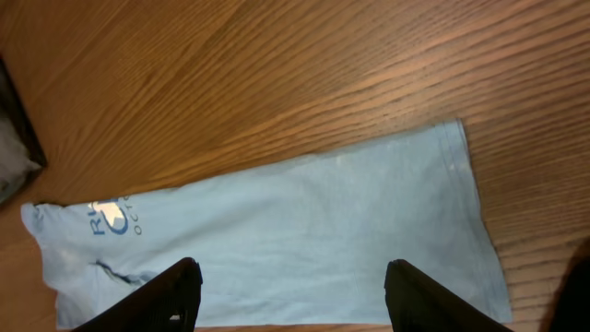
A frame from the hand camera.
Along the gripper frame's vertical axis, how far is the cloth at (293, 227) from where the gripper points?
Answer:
Go 0.115 m down.
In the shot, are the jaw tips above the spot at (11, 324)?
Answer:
Yes.
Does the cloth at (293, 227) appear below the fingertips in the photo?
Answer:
No.
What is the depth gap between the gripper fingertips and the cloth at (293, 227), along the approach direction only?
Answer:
0.182 m from the fingertips.
